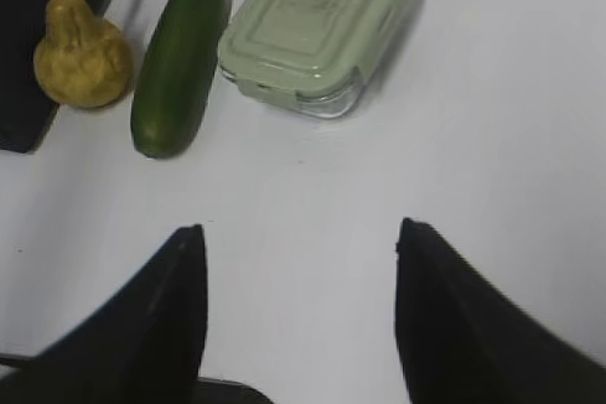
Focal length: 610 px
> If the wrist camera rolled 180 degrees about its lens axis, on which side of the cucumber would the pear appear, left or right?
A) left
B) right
B
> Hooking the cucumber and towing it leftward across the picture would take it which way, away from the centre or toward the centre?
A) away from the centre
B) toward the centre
A
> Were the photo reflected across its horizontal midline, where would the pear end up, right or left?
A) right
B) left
B
